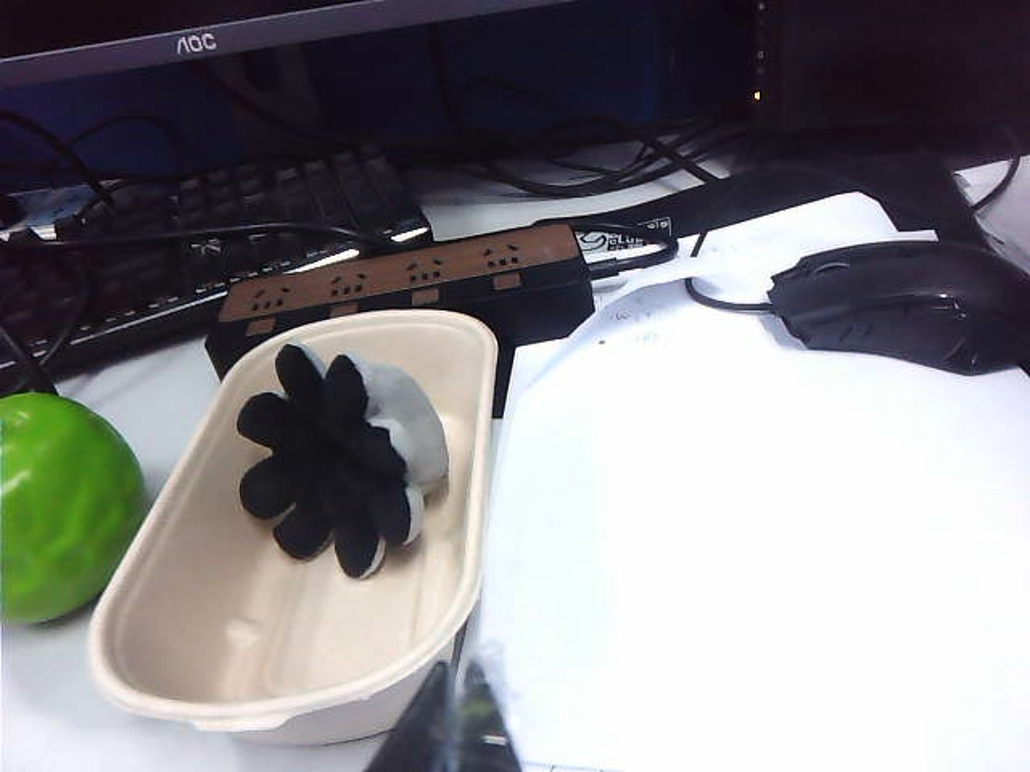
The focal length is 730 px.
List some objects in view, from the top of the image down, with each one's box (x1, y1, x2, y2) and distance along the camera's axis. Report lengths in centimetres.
black keyboard: [0, 153, 431, 392], 40.6 cm
white paper sheet: [513, 193, 937, 388], 40.0 cm
brown black power strip: [206, 224, 594, 412], 36.4 cm
black computer mouse: [769, 241, 1030, 375], 31.1 cm
white paper sheet: [478, 281, 1030, 772], 25.8 cm
beige oval container: [89, 310, 497, 745], 24.6 cm
black gray octopus plush: [237, 344, 449, 577], 25.1 cm
green ball: [0, 392, 145, 622], 25.0 cm

